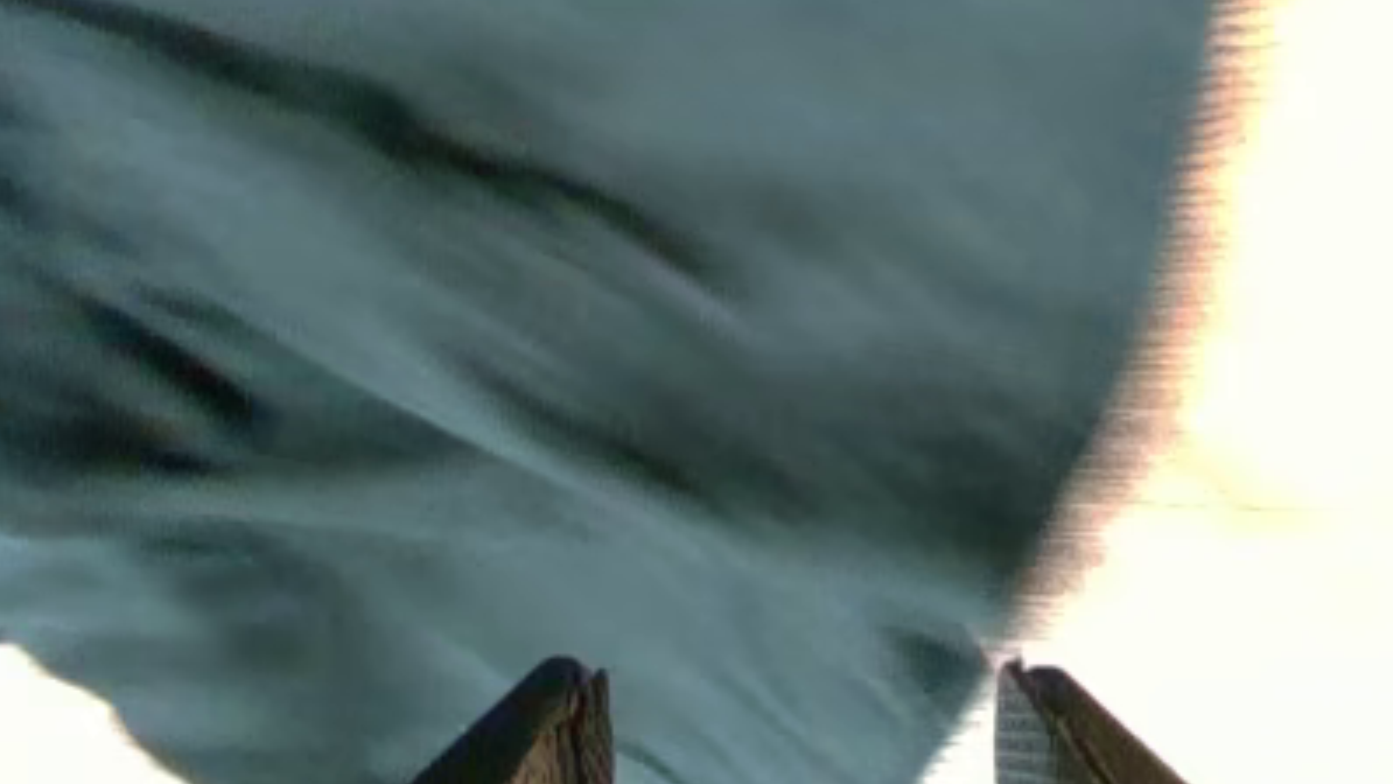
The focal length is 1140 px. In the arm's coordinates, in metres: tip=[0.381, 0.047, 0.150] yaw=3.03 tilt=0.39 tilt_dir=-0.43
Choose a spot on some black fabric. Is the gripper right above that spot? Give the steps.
Black fabric: at (467, 89)
Spot straight below the gripper: (1088, 245)
Offset right in the picture ≈ -0.154 m
Offset up in the picture ≈ 0.025 m
Picture right, in the arm's axes = (cos(yaw), sin(yaw)) = (cos(3.03), sin(3.03)) = (-0.994, 0.111)
Picture up, in the arm's axes = (-sin(yaw), cos(yaw)) = (-0.111, -0.994)
Move = offset right * picture right + offset up * picture up = -0.154 * (-0.994, 0.111) + 0.025 * (-0.111, -0.994) = (0.150, -0.042) m
Target = tip + move = (0.381, 0.047) + (0.150, -0.042) = (0.531, 0.005) m
Distance to move = sqrt(0.150^2 + (-0.042)^2) = 0.156 m
Lined up (within 0.02 m)? 0.156 >= 0.02, so no
